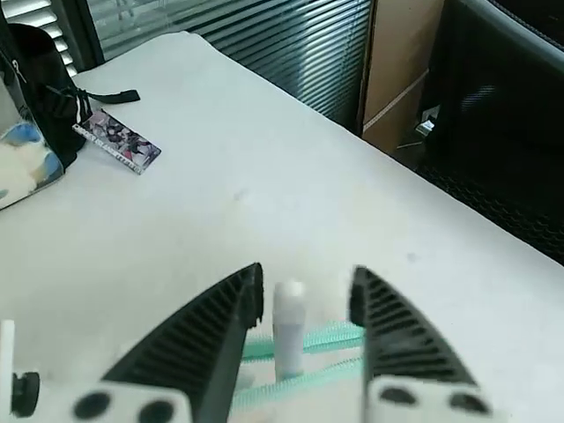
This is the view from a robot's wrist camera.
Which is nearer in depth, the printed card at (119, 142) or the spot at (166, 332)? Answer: Should be the spot at (166, 332).
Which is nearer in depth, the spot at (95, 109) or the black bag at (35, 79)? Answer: Should be the black bag at (35, 79).
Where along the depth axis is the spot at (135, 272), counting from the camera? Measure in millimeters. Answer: Its depth is about 426 mm.
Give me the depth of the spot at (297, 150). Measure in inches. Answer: Roughly 21.7 in.
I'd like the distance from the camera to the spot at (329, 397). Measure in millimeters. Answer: I'd say 368 mm.
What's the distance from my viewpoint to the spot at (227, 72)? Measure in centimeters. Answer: I'd say 64.5 cm.
